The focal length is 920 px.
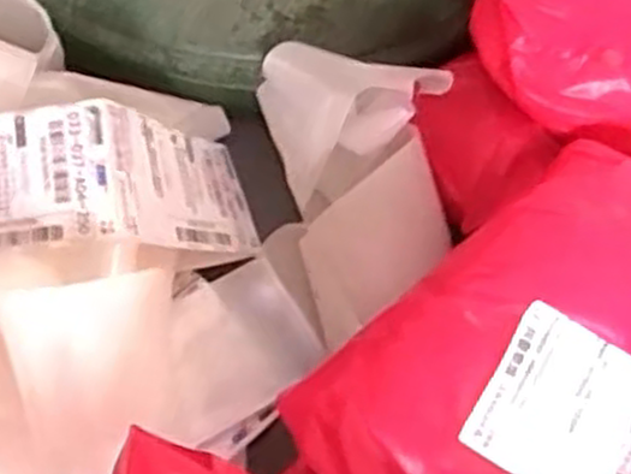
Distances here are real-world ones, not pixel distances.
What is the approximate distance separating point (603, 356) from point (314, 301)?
0.17 m

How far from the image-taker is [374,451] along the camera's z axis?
17.08 inches

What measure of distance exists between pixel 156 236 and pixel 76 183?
2.06 inches

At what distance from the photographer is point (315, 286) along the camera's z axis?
1.806 ft

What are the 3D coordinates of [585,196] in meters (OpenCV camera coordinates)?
(0.132, -0.020, 0.469)

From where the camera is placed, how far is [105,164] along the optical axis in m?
0.46

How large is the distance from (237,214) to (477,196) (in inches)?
5.62

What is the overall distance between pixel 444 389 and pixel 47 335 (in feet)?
0.61

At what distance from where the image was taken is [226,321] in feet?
1.76

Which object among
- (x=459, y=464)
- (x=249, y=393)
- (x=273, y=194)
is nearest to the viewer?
(x=459, y=464)

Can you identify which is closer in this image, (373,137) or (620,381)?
(620,381)

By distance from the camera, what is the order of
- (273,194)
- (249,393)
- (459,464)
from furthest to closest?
(273,194) > (249,393) > (459,464)

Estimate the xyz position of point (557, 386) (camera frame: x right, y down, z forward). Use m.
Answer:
(0.111, 0.069, 0.448)

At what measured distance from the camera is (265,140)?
587mm

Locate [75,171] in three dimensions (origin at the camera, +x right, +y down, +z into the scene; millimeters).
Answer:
(-123, -33, 463)

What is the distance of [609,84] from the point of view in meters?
0.51

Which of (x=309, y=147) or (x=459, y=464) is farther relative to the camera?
(x=309, y=147)

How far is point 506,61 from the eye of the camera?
0.52 metres

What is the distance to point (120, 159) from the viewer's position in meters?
0.47

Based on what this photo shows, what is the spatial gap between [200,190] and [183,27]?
0.356ft

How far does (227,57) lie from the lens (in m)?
0.57

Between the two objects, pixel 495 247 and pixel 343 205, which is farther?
pixel 343 205
